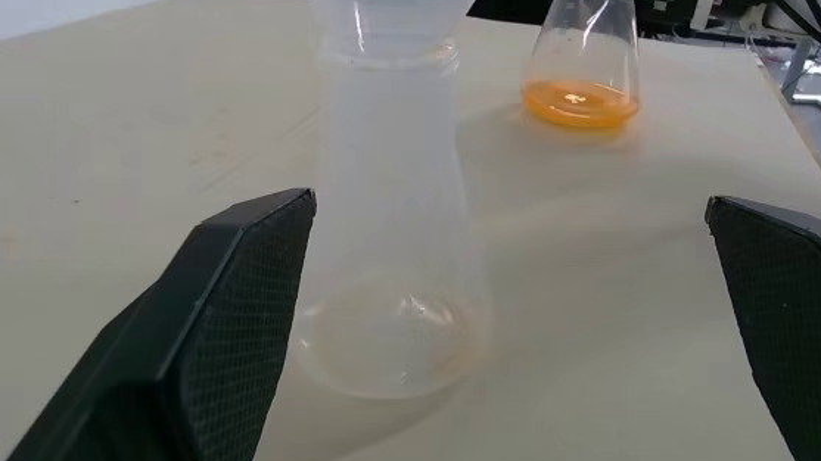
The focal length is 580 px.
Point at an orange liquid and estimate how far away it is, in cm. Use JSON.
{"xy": [571, 103], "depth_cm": 43.8}
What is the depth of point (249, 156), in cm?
41.3
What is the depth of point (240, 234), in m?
0.073
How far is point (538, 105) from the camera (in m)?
0.451
